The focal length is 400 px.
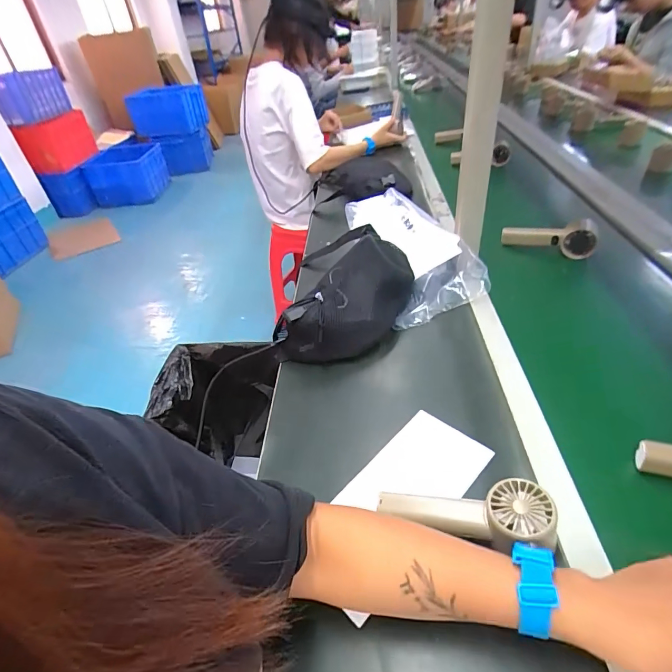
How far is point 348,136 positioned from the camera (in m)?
1.580

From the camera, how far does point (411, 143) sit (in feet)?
4.617

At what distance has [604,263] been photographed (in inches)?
27.74

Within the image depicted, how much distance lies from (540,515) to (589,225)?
58.8 cm

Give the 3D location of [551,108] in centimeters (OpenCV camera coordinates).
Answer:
(83.2, -88.1, 154.8)

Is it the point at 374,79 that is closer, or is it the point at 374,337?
the point at 374,337

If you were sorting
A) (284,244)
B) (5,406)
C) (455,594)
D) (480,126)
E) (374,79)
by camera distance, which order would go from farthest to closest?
(374,79) → (284,244) → (480,126) → (455,594) → (5,406)

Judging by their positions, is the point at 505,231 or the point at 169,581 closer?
the point at 169,581

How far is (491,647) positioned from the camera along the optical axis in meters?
0.317

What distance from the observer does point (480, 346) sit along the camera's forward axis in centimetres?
57.2

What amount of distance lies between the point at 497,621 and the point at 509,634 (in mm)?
51

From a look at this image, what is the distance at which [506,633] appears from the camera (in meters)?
0.319

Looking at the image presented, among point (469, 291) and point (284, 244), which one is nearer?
point (469, 291)

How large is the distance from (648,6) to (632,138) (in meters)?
1.438

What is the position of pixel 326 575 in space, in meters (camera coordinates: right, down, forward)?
(-0.007, 0.180, 0.300)

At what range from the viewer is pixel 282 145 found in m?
1.307

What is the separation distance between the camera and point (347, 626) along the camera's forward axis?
13.48 inches

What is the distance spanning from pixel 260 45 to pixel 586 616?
5.312ft

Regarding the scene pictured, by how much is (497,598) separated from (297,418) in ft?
1.056

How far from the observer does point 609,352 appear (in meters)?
0.709

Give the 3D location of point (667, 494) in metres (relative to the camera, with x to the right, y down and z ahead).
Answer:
(0.554, 0.264, 0.668)

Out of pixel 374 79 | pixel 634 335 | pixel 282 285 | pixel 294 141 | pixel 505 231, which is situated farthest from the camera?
pixel 374 79

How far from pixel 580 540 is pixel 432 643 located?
0.171 metres
